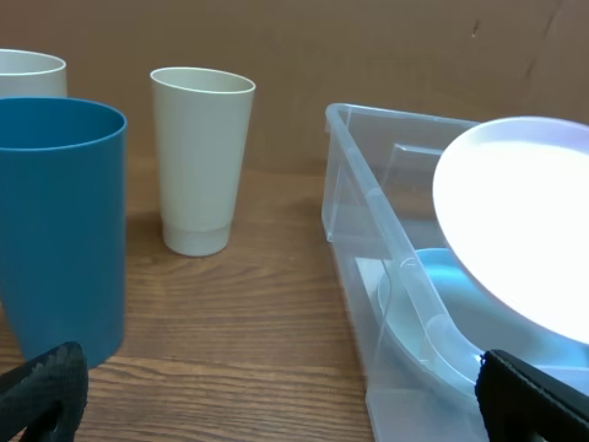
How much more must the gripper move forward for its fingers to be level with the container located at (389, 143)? Roughly 40.6 centimeters ahead of the tips.
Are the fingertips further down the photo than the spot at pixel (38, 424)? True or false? False.
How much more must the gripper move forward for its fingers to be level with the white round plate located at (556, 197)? Roughly 19.7 centimeters ahead of the tips.
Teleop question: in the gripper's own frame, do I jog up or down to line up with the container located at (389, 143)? For pointing at the container located at (389, 143), the required vertical shift in the gripper's frame is down.
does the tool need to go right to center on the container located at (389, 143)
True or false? True
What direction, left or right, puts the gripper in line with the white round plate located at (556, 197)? Hmm, right.
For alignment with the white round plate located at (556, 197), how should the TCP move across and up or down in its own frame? It's 19.8 centimeters right and 3.8 centimeters down in the gripper's frame.
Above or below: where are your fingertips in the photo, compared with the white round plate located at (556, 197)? The fingertips appear below the white round plate located at (556, 197) in the photo.
